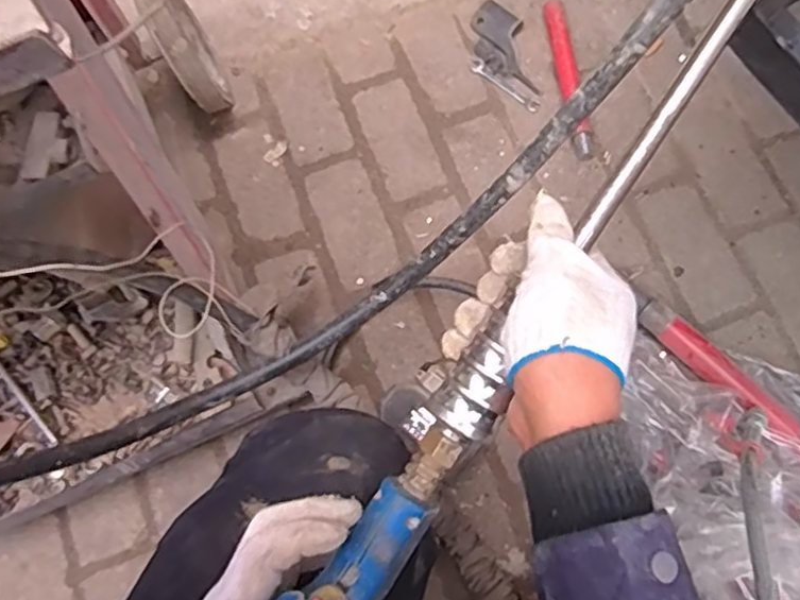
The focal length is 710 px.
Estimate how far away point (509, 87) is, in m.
1.000
